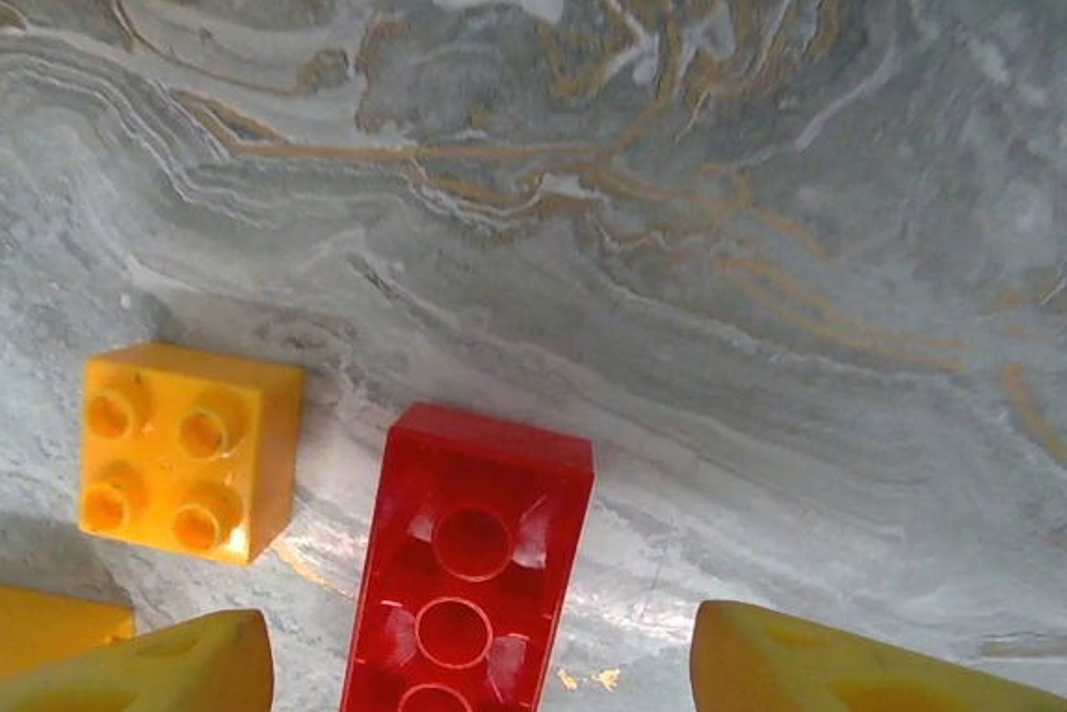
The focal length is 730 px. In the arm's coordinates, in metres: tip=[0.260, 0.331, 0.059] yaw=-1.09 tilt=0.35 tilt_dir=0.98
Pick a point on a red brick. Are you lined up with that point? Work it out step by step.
Red brick: at (463, 608)
Where the gripper would land: (503, 578)
Gap right in the picture ≈ -0.006 m
Gap up in the picture ≈ -0.006 m
Picture right, in the arm's axes = (cos(yaw), sin(yaw)) = (cos(-1.09), sin(-1.09)) = (0.462, -0.887)
Picture up, in the arm's axes = (-sin(yaw), cos(yaw)) = (0.887, 0.462)
Move = gap right × picture right + gap up × picture up = -0.006 × (0.462, -0.887) + (-0.006) × (0.887, 0.462) = (-0.008, 0.003) m
Goal = tip + move = (0.260, 0.331) + (-0.008, 0.003) = (0.252, 0.334) m
Distance to move = √((-0.008)² + 0.003²) = 0.009 m
Lined up (within 0.02 m)? 0.009 < 0.02, so yes
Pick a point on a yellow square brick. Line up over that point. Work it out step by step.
Yellow square brick: at (184, 450)
Where the gripper would land: (503, 578)
Gap right in the picture ≈ -0.052 m
Gap up in the picture ≈ 0.019 m
Picture right, in the arm's axes = (cos(yaw), sin(yaw)) = (cos(-1.09), sin(-1.09)) = (0.462, -0.887)
Picture up, in the arm's axes = (-sin(yaw), cos(yaw)) = (0.887, 0.462)
Move = gap right × picture right + gap up × picture up = -0.052 × (0.462, -0.887) + 0.019 × (0.887, 0.462) = (-0.007, 0.055) m
Goal = tip + move = (0.260, 0.331) + (-0.007, 0.055) = (0.253, 0.386) m
Distance to move = √((-0.007)² + 0.055²) = 0.055 m
Lined up already (within 0.02 m)? 0.055 ≥ 0.02, so no
